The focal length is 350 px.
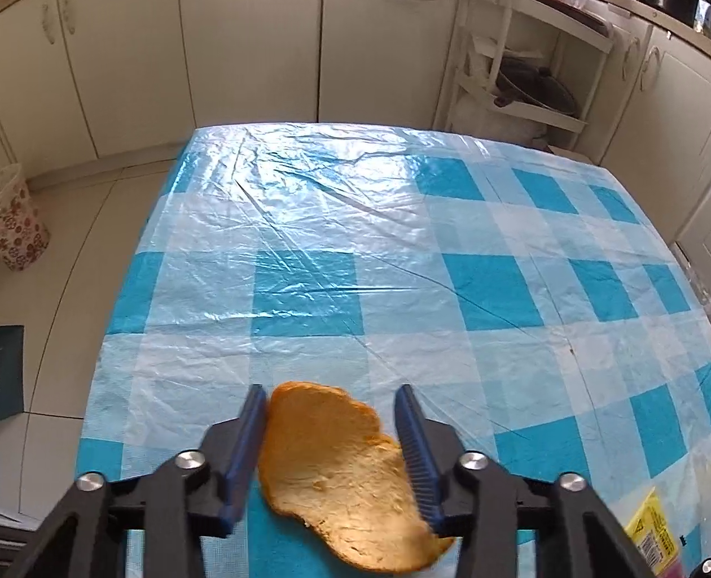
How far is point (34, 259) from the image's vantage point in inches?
26.32

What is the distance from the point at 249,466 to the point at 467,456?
5.8cm

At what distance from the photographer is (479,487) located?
66 millimetres

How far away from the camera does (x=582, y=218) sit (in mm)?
268

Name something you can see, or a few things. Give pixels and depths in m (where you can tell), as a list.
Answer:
- blue-and-white checked tablecloth (387,255): 0.204 m
- orange peel (347,476): 0.115 m
- white shelf rack (547,17)
- patterned waste basket (9,221)

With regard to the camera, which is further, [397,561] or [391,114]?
[391,114]

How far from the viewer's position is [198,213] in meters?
0.206

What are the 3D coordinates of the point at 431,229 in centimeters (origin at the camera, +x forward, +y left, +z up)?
(22.5, -5.1, 4.0)

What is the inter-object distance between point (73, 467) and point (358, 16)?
119.7 centimetres

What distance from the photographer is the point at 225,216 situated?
20.8 cm

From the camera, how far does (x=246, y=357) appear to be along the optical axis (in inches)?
6.02

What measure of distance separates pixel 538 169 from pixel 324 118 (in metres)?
0.794

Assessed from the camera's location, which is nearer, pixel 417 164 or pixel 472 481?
pixel 472 481

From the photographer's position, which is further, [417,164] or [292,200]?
[417,164]

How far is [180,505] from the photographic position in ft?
0.182

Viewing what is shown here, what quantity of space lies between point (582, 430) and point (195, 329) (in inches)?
8.28

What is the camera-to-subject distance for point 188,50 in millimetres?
691

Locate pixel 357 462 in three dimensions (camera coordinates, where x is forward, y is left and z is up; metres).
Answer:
(0.119, -0.002, -0.065)
